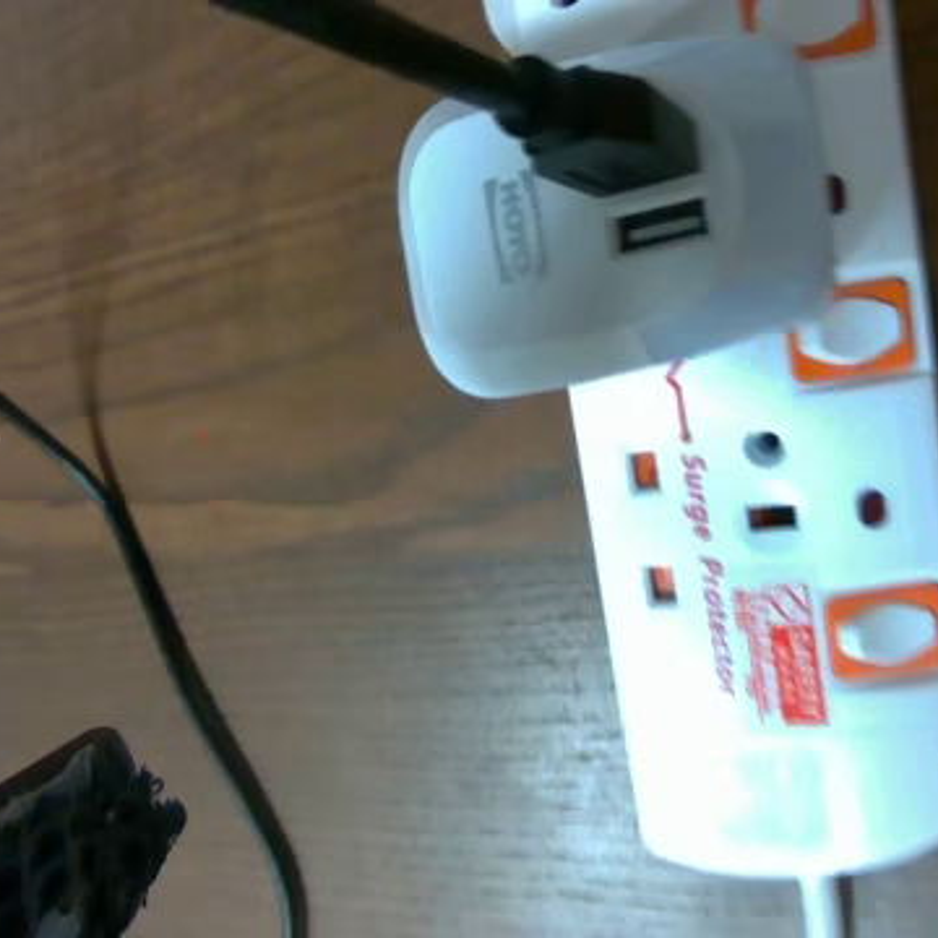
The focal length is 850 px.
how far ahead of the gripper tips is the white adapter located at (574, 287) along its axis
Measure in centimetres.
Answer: 5.5 centimetres
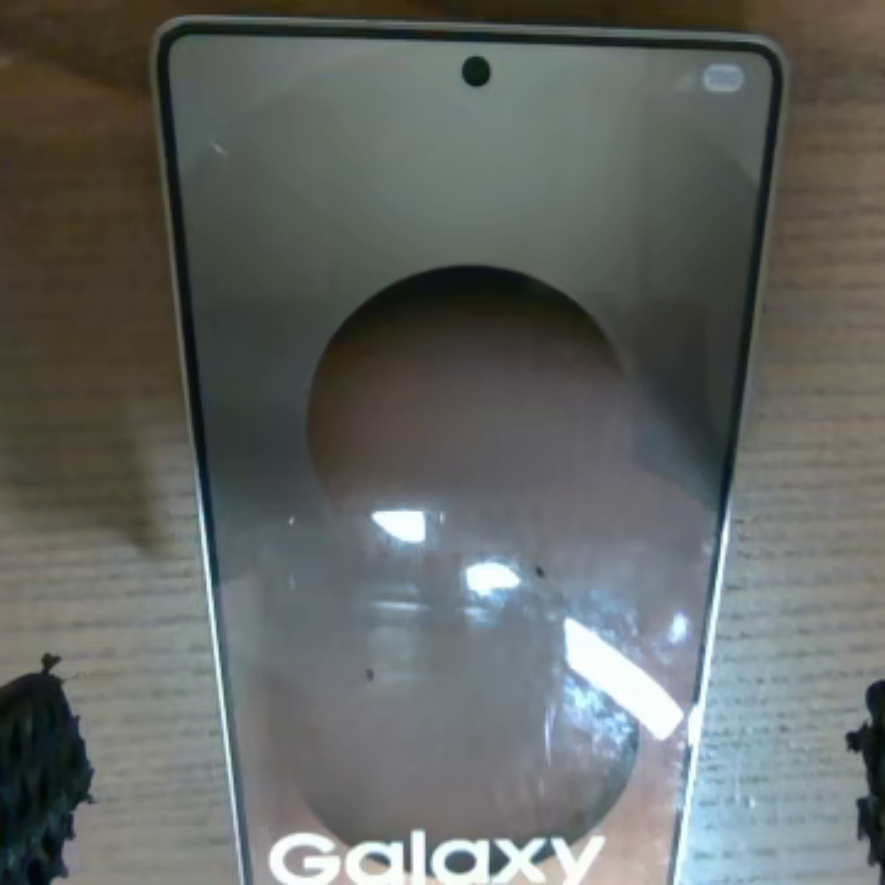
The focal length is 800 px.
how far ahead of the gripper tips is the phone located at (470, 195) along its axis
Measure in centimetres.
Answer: 3.4 centimetres
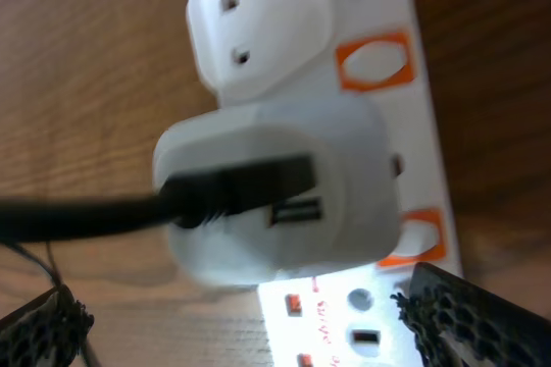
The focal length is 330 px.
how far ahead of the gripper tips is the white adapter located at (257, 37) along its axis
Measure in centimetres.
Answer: 4.6 centimetres
